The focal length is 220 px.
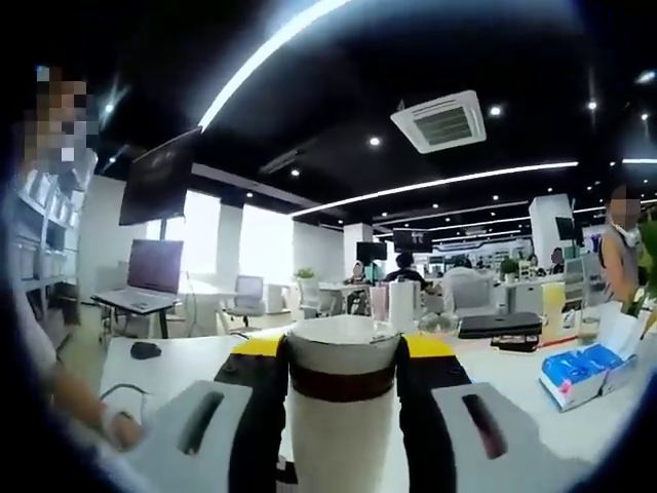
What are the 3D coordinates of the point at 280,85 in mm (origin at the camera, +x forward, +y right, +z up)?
(1948, -680, 1752)

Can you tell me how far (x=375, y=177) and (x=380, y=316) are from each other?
11.409 ft

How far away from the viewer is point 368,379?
3.23 inches

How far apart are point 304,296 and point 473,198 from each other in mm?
4439

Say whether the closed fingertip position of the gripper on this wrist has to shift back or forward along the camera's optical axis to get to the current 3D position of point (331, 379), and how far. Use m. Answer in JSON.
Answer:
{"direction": "back", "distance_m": 0.046}

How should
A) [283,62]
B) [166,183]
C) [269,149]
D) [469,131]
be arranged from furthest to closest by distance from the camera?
1. [269,149]
2. [469,131]
3. [283,62]
4. [166,183]

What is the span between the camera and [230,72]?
1.558m

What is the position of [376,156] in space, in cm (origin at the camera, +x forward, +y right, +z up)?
(337.5, 59.2, 137.2)

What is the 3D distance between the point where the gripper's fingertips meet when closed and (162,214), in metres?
0.819

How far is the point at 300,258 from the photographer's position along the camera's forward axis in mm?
5557

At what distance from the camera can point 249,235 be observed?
15.906 ft

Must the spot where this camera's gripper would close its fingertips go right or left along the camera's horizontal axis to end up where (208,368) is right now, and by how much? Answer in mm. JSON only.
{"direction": "left", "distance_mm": 336}

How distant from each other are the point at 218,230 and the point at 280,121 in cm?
286.7

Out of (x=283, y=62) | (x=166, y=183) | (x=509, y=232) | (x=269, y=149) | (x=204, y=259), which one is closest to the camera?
(x=166, y=183)

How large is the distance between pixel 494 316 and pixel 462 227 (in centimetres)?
536.1

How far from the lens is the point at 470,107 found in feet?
5.391

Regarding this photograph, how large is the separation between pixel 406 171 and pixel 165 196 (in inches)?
149.74

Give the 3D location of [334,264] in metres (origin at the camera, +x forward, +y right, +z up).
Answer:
(6.244, -0.181, -0.717)

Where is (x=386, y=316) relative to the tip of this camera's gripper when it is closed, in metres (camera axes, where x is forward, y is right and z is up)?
(0.858, 0.211, -0.318)

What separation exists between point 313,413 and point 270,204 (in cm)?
560.0

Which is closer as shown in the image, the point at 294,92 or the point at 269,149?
the point at 294,92

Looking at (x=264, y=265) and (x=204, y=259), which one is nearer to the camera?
(x=204, y=259)

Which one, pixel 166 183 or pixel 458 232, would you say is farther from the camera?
pixel 458 232

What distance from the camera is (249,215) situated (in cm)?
494.8

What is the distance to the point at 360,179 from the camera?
4.184m

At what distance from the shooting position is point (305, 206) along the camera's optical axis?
18.203 ft

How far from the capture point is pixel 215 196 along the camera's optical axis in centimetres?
427.0
